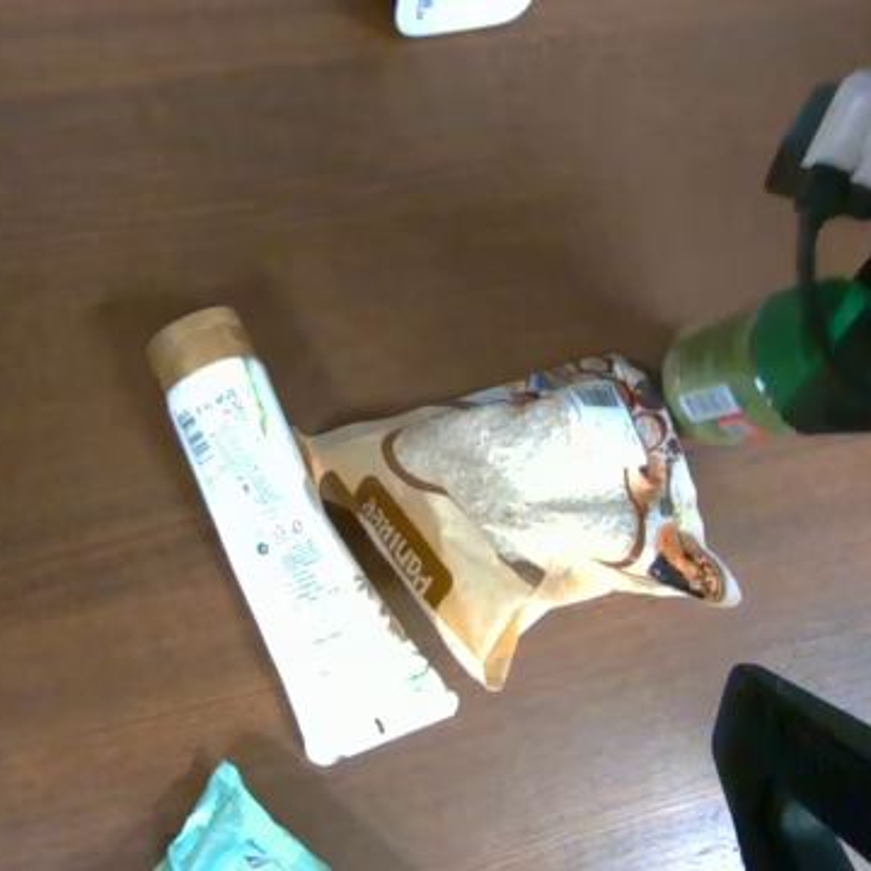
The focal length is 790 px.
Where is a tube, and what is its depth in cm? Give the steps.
Position in the image: (361, 681)
Opposite edges: (212, 308), (387, 741)
Span in pixels = √((387 − 212)² + (741 − 308)²) = 467 px
Real span ≈ 20.8 cm
Depth = focal length × real span / span in pixels = 790 × 20.8 / 467 = 35.2 cm
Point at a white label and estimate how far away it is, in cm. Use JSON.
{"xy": [710, 402], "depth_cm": 39.2}
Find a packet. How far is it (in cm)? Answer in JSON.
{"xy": [516, 487], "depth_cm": 38.6}
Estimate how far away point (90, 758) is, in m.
0.355
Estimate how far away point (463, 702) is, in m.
0.386
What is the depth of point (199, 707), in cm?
36.8
